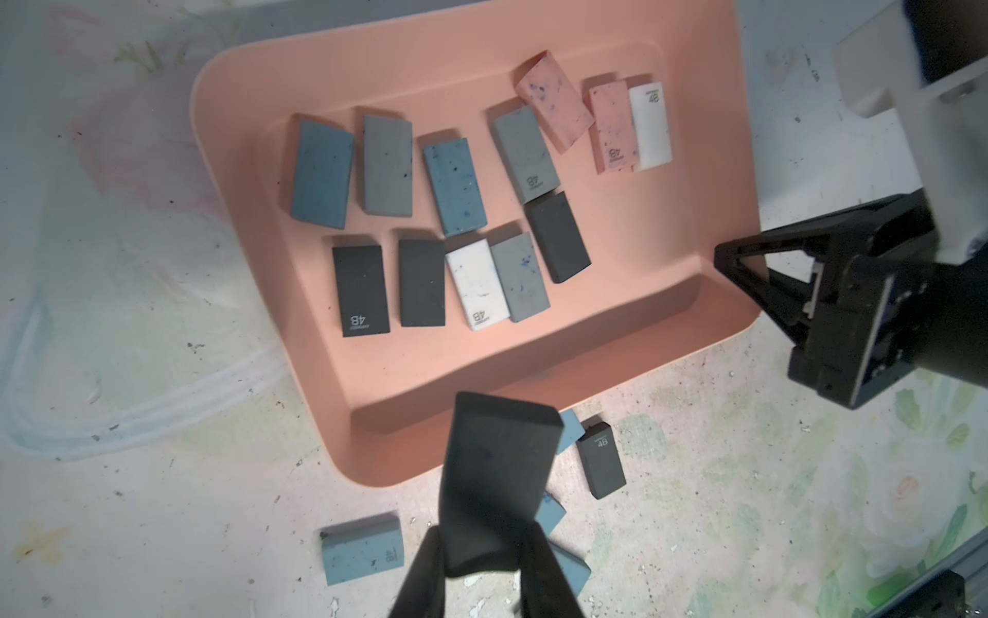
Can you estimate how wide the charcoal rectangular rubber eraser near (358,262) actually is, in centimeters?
2.4 cm

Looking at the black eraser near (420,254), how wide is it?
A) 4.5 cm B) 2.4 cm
B

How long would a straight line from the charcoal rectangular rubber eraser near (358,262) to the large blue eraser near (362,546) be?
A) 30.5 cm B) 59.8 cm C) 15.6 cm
C

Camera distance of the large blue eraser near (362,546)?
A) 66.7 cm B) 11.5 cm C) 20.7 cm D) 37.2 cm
C

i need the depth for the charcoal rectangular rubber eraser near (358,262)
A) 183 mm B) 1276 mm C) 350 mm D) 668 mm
A

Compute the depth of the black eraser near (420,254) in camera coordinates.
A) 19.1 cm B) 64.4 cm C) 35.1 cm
A

